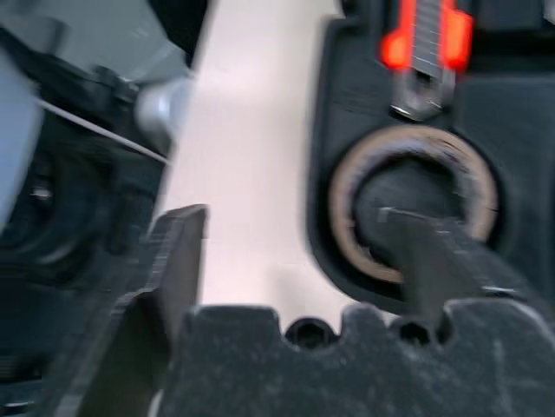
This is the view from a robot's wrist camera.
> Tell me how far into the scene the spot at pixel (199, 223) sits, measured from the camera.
9.9 centimeters.
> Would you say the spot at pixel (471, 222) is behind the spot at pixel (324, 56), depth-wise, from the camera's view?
No.
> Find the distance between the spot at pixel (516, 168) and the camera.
10.6 centimeters.
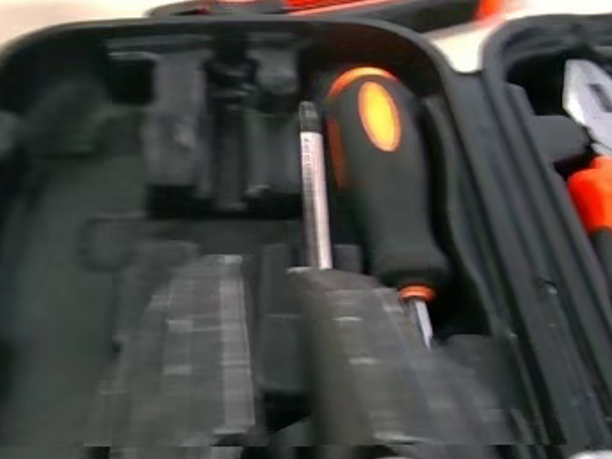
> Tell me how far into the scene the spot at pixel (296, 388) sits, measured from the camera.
10.1 centimeters.
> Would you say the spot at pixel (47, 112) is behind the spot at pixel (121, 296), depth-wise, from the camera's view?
Yes.
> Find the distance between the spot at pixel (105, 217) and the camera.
18.8 centimeters.
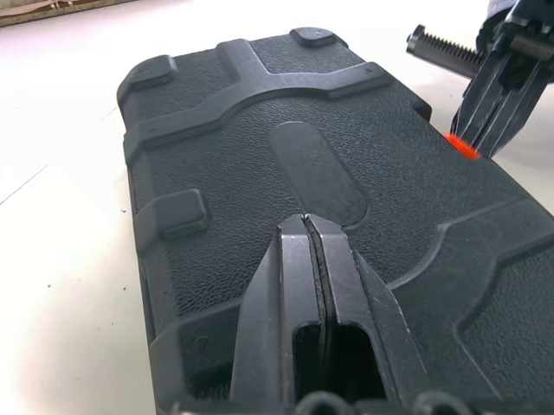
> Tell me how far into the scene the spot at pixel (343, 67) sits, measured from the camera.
17.5 centimeters.
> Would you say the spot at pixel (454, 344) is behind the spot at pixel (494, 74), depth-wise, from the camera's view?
No.
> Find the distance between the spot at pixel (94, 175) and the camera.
21.0 centimeters.
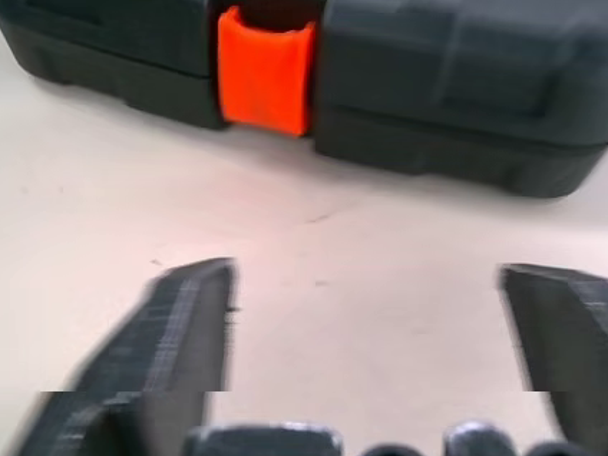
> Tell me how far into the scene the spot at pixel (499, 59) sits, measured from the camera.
16.1 centimeters.
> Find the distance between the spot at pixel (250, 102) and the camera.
19.4 centimeters.
